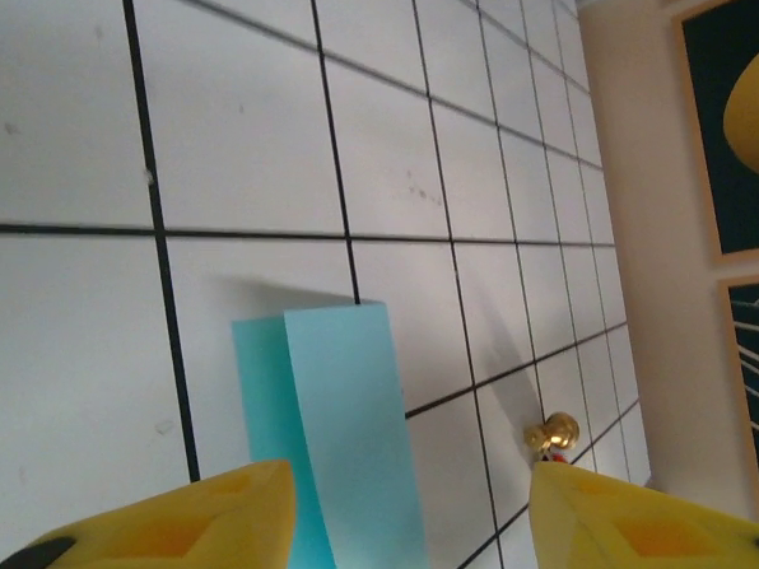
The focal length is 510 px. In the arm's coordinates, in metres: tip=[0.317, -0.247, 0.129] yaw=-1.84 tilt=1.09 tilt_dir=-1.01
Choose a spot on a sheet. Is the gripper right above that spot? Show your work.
Sheet: at (348, 439)
Going straight down, the gripper lands at: (122, 460)
Offset right in the picture ~ 0.104 m
Offset up in the picture ~ 0.006 m
Picture right, in the arm's axes = (cos(yaw), sin(yaw)) = (cos(-1.84), sin(-1.84)) = (-0.266, -0.964)
Picture up, in the arm's axes = (-sin(yaw), cos(yaw)) = (0.964, -0.266)
Move = offset right * picture right + offset up * picture up = 0.104 * (-0.266, -0.964) + 0.006 * (0.964, -0.266) = (-0.022, -0.102) m
Target = tip + move = (0.317, -0.247) + (-0.022, -0.102) = (0.295, -0.349) m
Distance to move = sqrt((-0.022)**2 + (-0.102)**2) = 0.104 m
Lined up (within 0.02 m)? 0.104 >= 0.02, so no
